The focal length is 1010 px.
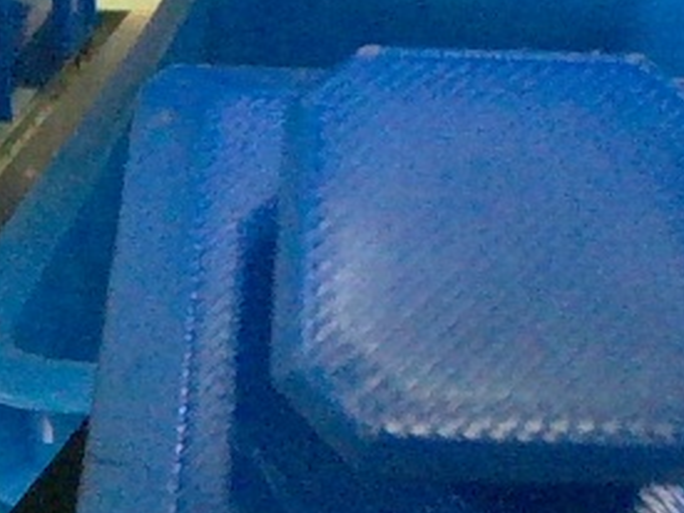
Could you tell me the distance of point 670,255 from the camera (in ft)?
0.203

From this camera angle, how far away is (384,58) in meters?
0.067

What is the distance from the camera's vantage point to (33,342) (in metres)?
0.217

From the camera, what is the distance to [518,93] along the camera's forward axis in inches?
2.60

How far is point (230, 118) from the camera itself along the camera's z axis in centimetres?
6.8

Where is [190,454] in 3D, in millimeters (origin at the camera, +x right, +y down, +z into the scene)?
(-9, 12, 61)

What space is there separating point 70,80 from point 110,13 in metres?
0.185

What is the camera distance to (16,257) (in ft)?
0.746

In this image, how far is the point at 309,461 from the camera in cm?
6.2

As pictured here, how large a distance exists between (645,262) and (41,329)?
7.19 inches

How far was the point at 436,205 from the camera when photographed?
62 mm

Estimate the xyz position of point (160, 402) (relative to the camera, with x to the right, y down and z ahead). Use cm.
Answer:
(-1.1, 0.9, 6.2)

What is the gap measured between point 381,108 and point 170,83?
0.051 feet

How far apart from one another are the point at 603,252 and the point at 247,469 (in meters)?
0.025

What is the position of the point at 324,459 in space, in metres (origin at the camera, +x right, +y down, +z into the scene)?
(-0.001, 0.012, 0.062)

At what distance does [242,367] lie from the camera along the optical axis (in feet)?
0.207
